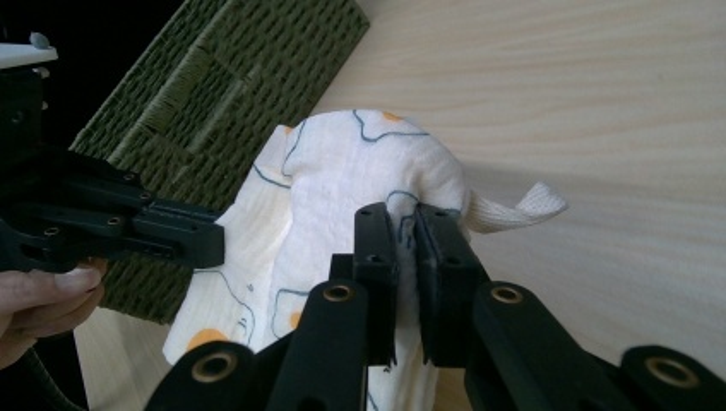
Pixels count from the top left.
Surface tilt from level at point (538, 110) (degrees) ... 0 deg
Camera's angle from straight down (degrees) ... 49 deg
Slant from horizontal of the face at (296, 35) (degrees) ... 88 deg
